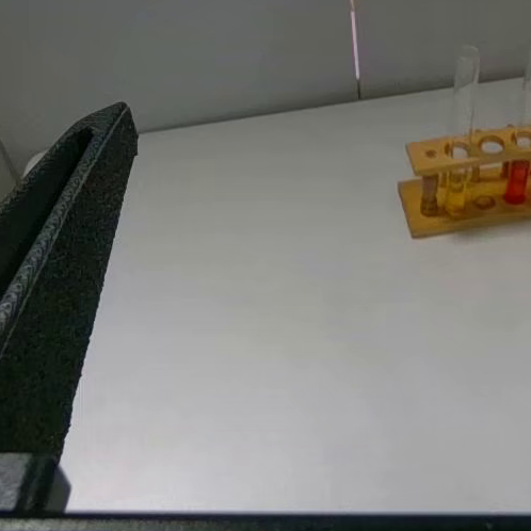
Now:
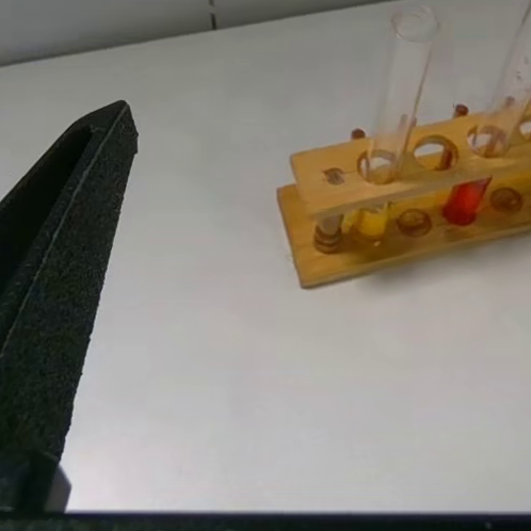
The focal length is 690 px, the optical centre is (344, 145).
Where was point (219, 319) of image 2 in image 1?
[360, 254]
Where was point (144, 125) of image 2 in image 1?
[314, 151]
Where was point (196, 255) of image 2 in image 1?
[346, 221]
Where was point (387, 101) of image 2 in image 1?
[459, 103]
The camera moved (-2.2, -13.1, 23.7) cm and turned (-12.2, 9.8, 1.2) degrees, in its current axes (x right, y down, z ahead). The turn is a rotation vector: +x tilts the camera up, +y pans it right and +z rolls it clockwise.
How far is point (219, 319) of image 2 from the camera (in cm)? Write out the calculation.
Same point in image 1: (360, 254)
Lens distortion: small
Corrected for the turn = (360, 254) rotated by (12.2, -9.8, -1.2) degrees = (242, 107)
Shift in y = 107 - 319 = -212 px
Pixels from centre = 107 - 145 = -38 px
Depth = (focal length * move down - pixels from centre * move ahead) / shift = (690 * (-13.1) - (-38) * 23.7) / (-212) = (-9039 - (-900.6)) / (-212) = -8138.4 / (-212) = 38.4 cm
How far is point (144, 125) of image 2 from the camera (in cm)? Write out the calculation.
Same point in image 1: (314, 151)
Lens distortion: small
Corrected for the turn = (314, 151) rotated by (12.2, -9.8, -1.2) degrees = (190, 2)
Shift in y = 2 - 125 = -123 px
Pixels from centre = 2 - 145 = -143 px
Depth = (focal length * move down - pixels from centre * move ahead) / shift = (690 * (-13.1) - (-143) * 23.7) / (-123) = (-9039 - (-3389.1)) / (-123) = -5649.9 / (-123) = 45.9 cm
